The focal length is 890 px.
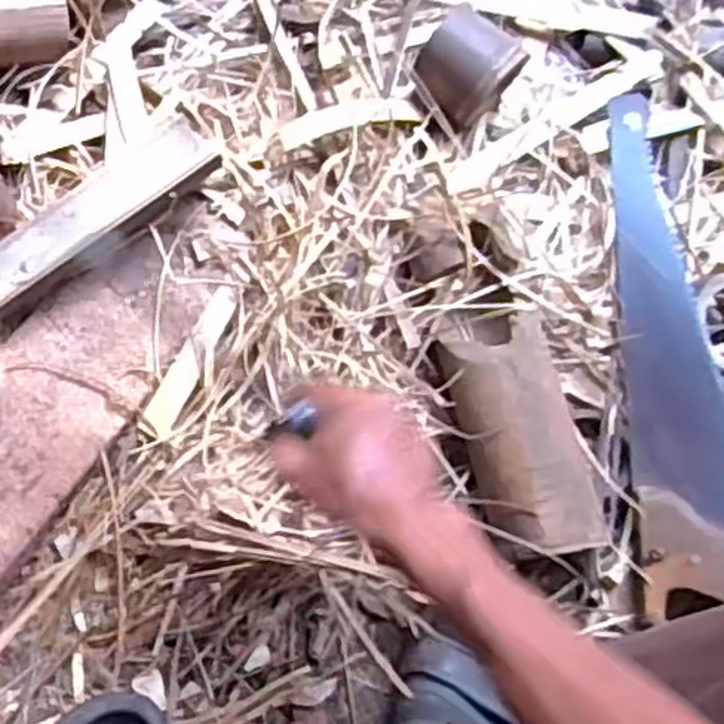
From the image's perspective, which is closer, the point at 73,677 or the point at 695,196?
the point at 73,677

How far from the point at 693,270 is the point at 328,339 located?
32.4 cm

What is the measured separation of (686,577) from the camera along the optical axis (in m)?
0.739

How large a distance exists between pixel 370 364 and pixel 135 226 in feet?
0.724

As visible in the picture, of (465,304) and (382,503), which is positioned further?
(465,304)

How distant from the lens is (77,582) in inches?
26.14

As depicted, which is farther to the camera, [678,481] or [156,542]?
[678,481]

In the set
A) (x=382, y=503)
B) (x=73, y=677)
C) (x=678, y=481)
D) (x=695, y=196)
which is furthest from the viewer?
(x=695, y=196)

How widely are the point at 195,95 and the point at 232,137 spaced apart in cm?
6.3

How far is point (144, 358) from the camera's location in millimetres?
698

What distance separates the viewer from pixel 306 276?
2.436 feet

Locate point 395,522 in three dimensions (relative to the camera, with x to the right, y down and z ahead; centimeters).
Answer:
(1.5, 8.7, 50.0)

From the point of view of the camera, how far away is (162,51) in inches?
33.79

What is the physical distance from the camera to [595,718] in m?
0.419

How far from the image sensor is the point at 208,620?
681 millimetres

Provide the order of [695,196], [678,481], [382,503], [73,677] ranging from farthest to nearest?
[695,196] > [678,481] > [73,677] > [382,503]

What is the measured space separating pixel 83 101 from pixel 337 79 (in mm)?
242

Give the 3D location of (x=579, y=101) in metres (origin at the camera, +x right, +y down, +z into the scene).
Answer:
(0.198, -0.247, 0.885)

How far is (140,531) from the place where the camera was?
2.205 feet

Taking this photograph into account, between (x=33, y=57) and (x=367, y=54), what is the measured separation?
12.55 inches

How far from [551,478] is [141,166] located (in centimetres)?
40.9

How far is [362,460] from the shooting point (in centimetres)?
52.9

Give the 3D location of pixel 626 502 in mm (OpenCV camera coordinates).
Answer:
(200, 109, 754)
